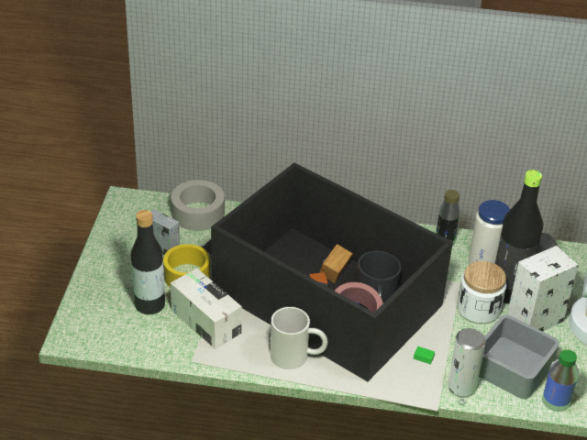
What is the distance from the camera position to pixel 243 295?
227.8 centimetres

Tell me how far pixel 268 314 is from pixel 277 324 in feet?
0.237

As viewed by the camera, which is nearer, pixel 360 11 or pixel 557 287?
pixel 557 287

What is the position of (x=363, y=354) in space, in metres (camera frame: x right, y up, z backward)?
(0.128, -0.245, -2.134)

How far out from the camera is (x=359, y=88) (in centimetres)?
261.8

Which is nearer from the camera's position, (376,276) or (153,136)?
(376,276)

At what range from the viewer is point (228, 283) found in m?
2.289

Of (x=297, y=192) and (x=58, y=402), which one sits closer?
(x=297, y=192)

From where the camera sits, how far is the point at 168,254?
2.348 meters

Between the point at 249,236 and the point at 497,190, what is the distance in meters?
0.702

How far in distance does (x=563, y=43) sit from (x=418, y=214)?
575 mm

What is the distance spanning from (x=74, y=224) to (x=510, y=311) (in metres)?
1.867

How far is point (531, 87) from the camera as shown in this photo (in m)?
2.551

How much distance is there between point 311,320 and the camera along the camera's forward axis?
2181mm

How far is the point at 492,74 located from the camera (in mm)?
2544

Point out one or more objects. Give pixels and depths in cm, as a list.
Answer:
- jar (487,231): 232.2 cm
- box (543,289): 219.2 cm

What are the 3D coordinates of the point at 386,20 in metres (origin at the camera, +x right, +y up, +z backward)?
(0.198, 0.425, -2.496)

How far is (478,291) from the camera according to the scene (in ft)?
7.368
